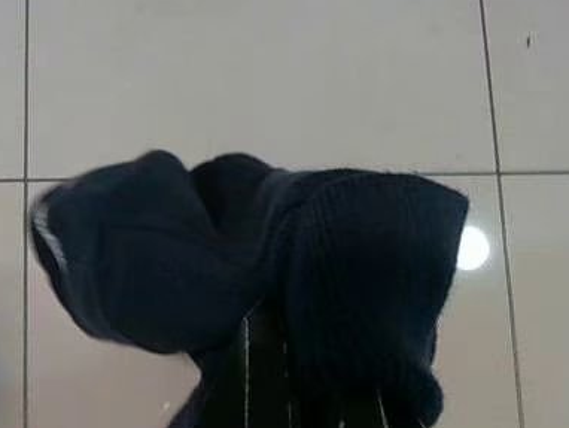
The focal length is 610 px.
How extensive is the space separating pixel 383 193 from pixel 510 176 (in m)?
0.733

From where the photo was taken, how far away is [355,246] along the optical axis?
0.278 ft

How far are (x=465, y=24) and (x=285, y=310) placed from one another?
2.590 feet

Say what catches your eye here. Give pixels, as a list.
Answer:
- dark navy knitted garment [237, 258]

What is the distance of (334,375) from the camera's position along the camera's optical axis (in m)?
0.076

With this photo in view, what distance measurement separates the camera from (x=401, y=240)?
8.8 centimetres

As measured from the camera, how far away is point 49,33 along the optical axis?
72.0 centimetres

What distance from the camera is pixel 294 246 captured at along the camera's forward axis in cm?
8.7

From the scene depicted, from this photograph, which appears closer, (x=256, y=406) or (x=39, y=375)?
(x=256, y=406)

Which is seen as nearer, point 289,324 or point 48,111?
point 289,324

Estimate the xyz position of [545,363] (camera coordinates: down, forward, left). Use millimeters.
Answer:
(183, 741, -319)

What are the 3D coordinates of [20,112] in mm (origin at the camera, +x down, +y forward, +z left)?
(-120, 703, 317)

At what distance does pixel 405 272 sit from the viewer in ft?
0.282

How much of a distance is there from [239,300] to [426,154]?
26.88 inches

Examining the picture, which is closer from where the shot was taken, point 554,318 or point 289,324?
point 289,324

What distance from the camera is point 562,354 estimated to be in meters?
0.746

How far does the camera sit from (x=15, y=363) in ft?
2.149

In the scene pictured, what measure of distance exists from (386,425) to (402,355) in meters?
0.011
